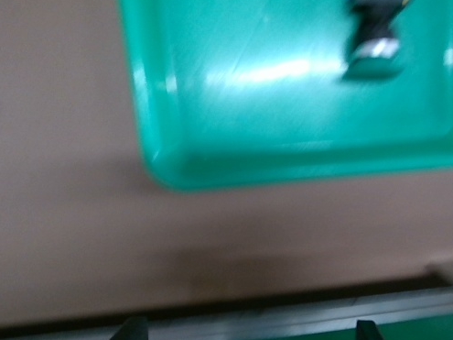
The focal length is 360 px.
If a hand at the photo's centre retreats from the button @ (377, 35), does it go left or right?
Answer: left
Which side should I shove the button @ (377, 35) from, left or right, so it slides out of the frame across the closer side edge?
Answer: left
